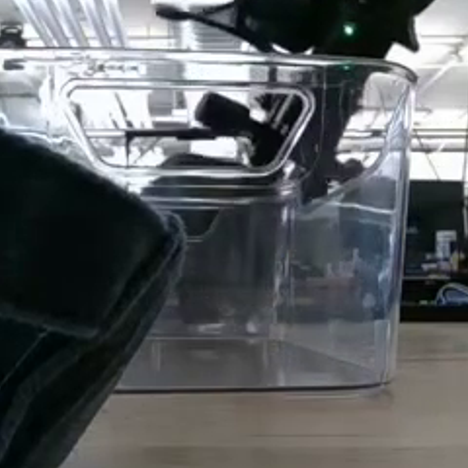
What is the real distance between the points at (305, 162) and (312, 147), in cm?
3.2
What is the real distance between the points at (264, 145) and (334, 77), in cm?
8.0
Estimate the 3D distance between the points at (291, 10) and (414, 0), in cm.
9.9
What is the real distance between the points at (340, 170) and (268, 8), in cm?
15.3
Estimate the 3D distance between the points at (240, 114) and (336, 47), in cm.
9.3
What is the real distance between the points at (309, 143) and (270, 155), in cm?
3.4
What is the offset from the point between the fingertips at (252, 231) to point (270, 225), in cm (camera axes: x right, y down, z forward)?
1.5, -0.5, -1.3
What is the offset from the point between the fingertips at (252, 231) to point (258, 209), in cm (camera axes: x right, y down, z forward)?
0.3, -1.9, -2.3
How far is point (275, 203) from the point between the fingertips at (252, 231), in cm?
3.4
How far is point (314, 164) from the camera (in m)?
0.567
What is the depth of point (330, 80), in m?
0.519
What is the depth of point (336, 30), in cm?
51.5
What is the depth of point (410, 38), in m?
0.498
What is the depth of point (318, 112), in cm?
52.6
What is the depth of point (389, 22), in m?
0.503
